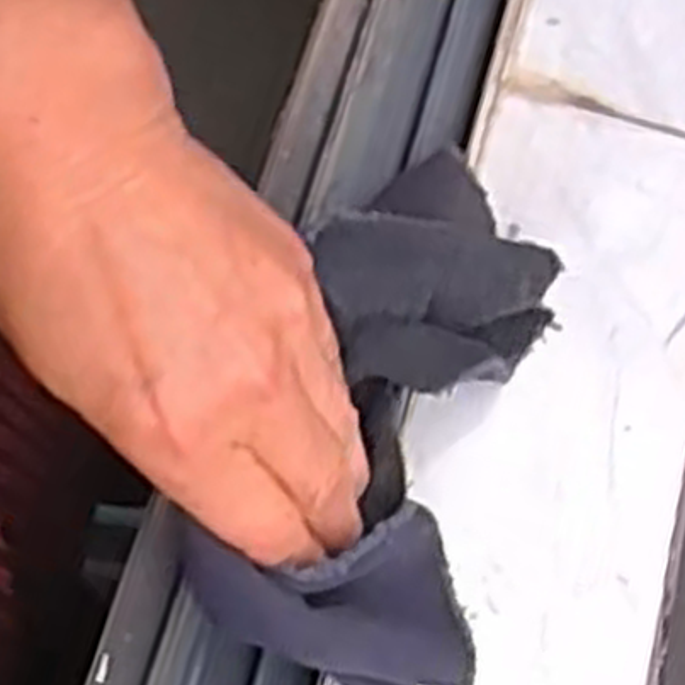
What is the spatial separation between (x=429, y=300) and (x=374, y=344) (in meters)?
0.023

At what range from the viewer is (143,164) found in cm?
34.1

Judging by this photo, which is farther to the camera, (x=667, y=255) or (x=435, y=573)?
(x=667, y=255)

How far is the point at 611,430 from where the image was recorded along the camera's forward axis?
46.0 cm

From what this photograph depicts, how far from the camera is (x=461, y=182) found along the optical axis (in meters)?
0.447

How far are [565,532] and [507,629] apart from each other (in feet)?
0.127

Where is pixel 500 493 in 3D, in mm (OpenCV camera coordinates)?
(53, 50, 446)

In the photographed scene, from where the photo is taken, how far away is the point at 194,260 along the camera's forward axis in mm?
337

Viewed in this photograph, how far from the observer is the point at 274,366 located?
1.118 feet

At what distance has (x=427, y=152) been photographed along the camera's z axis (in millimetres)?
454

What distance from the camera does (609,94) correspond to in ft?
1.672

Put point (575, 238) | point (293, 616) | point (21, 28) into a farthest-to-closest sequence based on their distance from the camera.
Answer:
point (575, 238), point (293, 616), point (21, 28)

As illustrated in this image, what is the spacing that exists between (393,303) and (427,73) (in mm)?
116

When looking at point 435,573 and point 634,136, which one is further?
point 634,136

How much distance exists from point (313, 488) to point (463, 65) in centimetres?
18.8

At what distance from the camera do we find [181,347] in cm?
33.3

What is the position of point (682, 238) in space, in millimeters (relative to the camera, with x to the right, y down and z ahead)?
(126, -38, 490)

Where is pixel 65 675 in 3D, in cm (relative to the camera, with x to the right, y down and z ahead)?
(-23.1, 27.8, 113.4)

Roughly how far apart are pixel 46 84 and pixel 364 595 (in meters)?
0.161

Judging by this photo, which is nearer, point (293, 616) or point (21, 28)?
point (21, 28)

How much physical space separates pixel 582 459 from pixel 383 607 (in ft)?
0.371

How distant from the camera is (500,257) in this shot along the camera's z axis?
0.444 meters

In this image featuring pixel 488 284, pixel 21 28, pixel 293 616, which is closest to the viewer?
pixel 21 28
